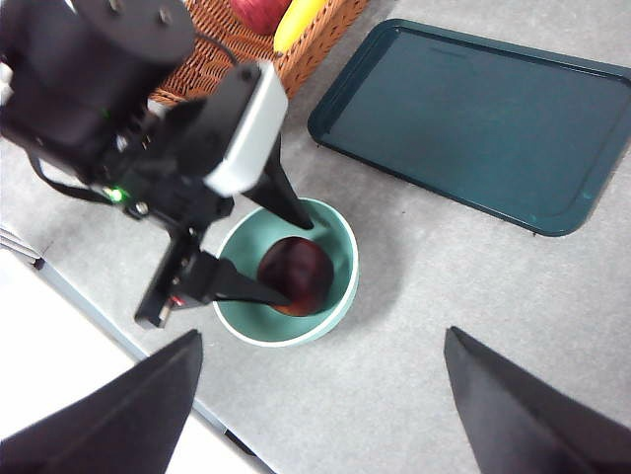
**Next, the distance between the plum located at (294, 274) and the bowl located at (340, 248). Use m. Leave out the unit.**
0.056

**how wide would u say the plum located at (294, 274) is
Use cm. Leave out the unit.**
5.9

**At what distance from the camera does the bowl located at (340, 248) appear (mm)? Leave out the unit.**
364

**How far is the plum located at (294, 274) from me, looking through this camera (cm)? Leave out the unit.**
32.4

